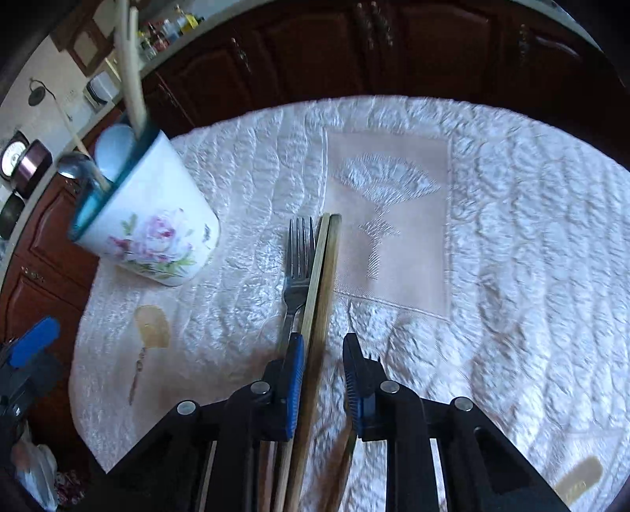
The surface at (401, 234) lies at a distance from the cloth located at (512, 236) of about 0.077 m.
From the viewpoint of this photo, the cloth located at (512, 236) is 0.116 m away.
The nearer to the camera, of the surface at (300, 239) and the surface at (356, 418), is the surface at (356, 418).
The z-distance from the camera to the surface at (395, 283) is 0.134 m.
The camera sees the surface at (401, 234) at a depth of 0.144 m.
